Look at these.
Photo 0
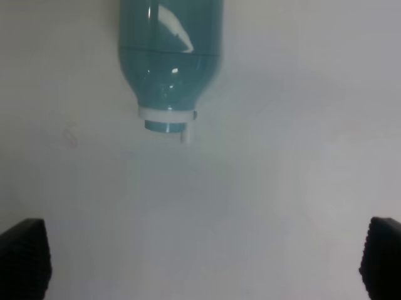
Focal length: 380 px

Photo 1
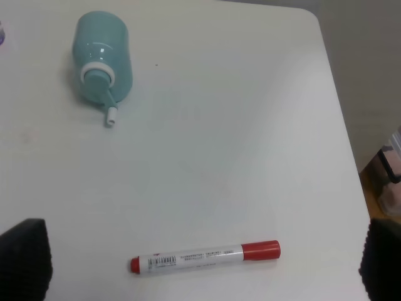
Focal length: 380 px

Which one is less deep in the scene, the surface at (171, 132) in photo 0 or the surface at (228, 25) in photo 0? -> The surface at (171, 132) in photo 0.
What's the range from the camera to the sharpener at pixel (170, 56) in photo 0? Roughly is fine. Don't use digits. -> Twenty-one centimetres.
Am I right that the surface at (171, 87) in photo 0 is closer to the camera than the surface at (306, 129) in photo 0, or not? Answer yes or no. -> Yes.
